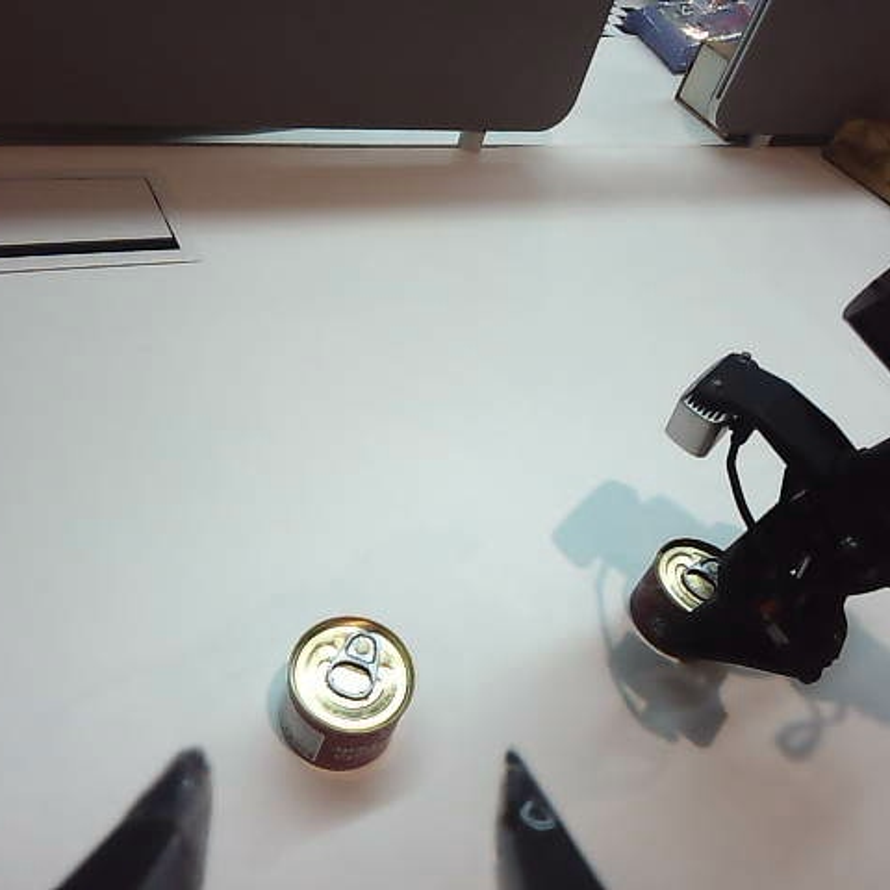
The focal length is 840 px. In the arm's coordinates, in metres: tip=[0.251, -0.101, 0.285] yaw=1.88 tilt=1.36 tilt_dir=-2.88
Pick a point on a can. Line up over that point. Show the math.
Can: pixel (349, 692)
Going straight down, the gripper lands: below the image
Offset right in the image ≈ 0.017 m
Offset up in the image ≈ 0.149 m
Image right, in the arm's axes = (cos(yaw), sin(yaw)) = (cos(1.88), sin(1.88)) = (-0.304, 0.953)
Image up, in the arm's axes = (-sin(yaw), cos(yaw)) = (-0.953, -0.304)
Move = offset right × image right + offset up × image up = 0.017 × (-0.304, 0.953) + 0.149 × (-0.953, -0.304) = (-0.147, -0.029) m
New position = tip + move = (0.251, -0.101) + (-0.147, -0.029) = (0.104, -0.130) m
Distance to move = √((-0.147)² + (-0.029)²) = 0.150 m
Lined up already (within 0.02 m)? 0.150 ≥ 0.02, so no
